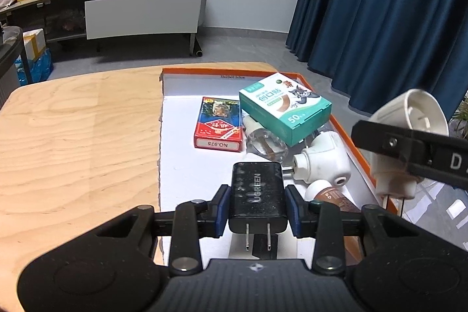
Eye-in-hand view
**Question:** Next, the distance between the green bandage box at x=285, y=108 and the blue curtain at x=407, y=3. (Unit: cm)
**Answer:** 99.3 centimetres

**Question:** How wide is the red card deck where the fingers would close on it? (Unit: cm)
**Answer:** 5.6 centimetres

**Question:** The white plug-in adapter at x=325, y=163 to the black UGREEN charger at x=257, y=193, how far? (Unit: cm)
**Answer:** 14.4 centimetres

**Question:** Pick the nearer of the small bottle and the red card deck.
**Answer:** the small bottle

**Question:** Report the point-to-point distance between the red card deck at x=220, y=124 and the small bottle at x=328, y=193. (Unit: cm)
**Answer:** 15.6 centimetres

